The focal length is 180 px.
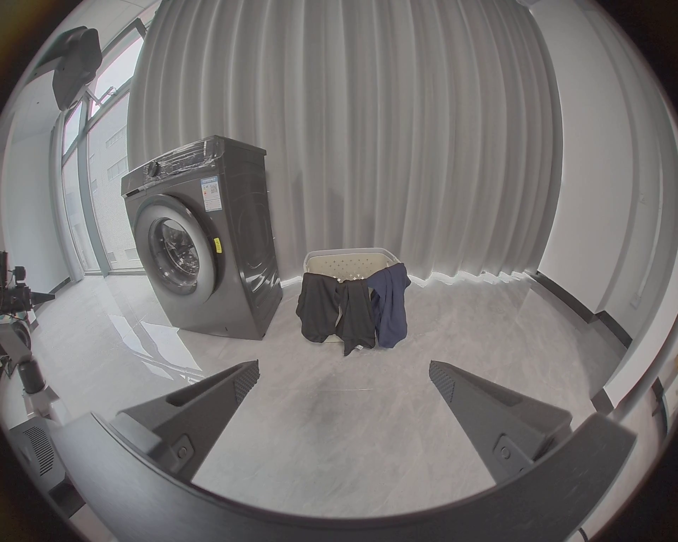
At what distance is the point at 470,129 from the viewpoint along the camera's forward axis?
0.80m

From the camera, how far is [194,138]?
800 mm

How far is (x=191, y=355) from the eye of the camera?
2.236 ft

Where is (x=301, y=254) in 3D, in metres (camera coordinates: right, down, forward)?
(-0.251, -0.106, 1.212)

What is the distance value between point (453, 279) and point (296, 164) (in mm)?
1344

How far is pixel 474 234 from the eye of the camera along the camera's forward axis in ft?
3.72

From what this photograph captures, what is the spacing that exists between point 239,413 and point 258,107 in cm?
140.5

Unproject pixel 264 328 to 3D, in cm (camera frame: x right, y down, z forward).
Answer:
(-36.2, 28.0, 83.4)

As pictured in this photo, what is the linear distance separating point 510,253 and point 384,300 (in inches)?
53.71

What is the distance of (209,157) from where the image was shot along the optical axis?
43.1 centimetres

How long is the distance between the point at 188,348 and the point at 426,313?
4.154ft

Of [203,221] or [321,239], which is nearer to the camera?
[203,221]

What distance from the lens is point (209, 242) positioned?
0.54 meters

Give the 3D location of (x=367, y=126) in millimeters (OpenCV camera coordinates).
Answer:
(155, -799, 855)

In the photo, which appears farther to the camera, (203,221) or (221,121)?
(221,121)

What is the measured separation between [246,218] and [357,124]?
2.526 ft

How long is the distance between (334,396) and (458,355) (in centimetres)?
56.2

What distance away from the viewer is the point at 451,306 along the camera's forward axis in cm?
100.6

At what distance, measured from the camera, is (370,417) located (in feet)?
1.65

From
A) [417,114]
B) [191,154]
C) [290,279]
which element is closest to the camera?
[191,154]

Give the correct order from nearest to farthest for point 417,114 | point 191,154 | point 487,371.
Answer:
point 191,154, point 487,371, point 417,114

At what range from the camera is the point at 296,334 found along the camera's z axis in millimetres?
851
